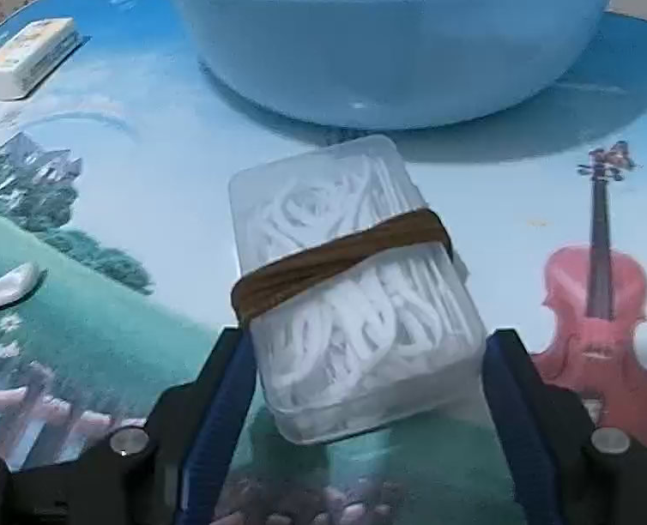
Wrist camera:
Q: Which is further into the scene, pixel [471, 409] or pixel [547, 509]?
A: Pixel [471, 409].
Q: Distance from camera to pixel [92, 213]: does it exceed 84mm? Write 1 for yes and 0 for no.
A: 1
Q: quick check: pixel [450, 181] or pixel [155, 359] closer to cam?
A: Pixel [155, 359].
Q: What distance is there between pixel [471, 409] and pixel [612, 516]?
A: Around 73mm.
